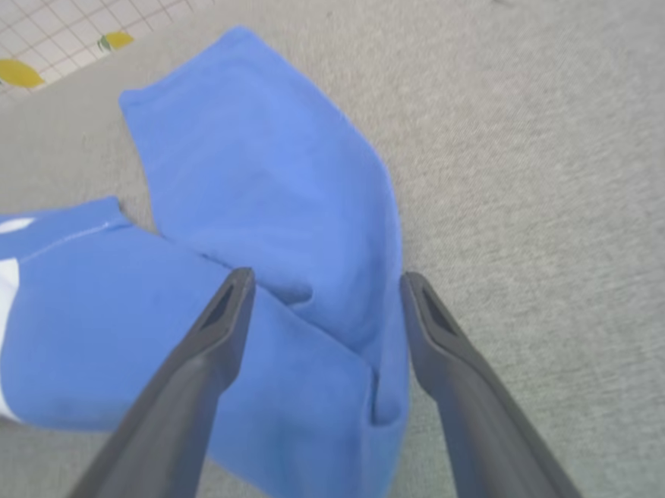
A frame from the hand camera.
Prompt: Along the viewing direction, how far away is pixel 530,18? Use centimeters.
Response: roughly 18.2 cm

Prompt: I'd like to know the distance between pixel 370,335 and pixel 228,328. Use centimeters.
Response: roughly 6.7 cm

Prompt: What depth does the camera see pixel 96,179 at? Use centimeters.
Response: roughly 22.0 cm

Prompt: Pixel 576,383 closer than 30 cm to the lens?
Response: yes

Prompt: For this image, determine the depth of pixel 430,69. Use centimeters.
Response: roughly 18.4 cm

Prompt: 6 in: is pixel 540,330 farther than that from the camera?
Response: no

